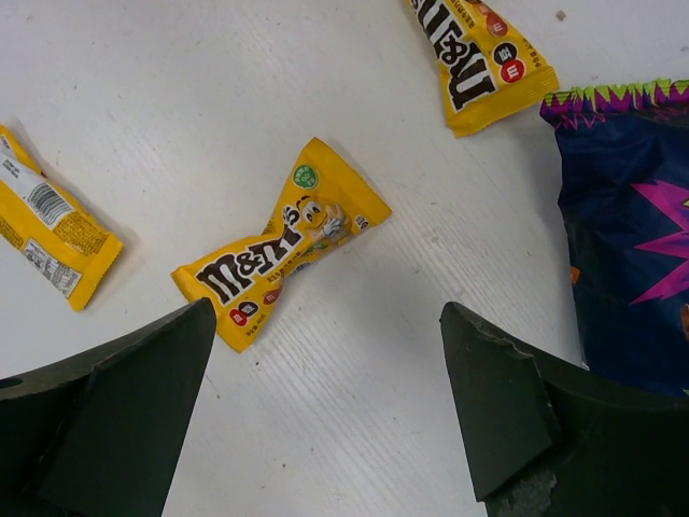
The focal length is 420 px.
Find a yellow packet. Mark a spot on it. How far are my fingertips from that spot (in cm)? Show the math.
Where the fingertips would meet: at (326, 312), depth: about 14.9 cm
Yellow packet: at (44, 221), depth: about 28.4 cm
Ahead = object depth - fingertip depth = 28.4 - 14.9 = 13.5 cm
Right of the fingertips: about -19.8 cm
Down from the fingertips: about -4.6 cm
Total distance = sqrt(ahead^2 + right^2 + down^2) = sqrt(13.5^2 + (-19.8)^2 + (-4.6)^2) = 24.4 cm
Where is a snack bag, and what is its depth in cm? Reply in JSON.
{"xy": [493, 74], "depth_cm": 23.6}
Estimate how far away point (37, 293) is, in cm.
30.9
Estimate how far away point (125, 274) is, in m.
0.298
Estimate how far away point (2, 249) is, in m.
0.314
